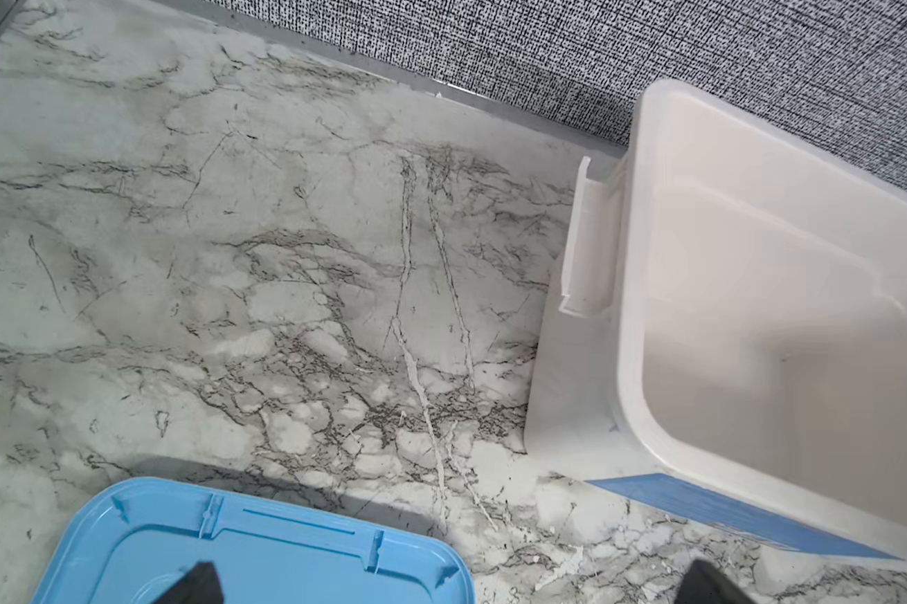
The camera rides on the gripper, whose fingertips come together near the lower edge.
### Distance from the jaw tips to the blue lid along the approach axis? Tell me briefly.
Roughly 13.0 centimetres ahead of the tips.

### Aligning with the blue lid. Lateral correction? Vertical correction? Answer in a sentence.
6.1 centimetres to the left and 18.8 centimetres down should do it.

